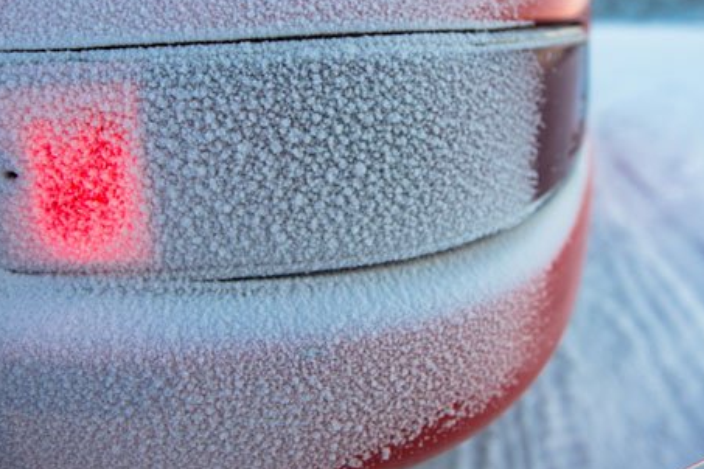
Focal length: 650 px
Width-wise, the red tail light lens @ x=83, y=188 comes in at 6.2 cm.
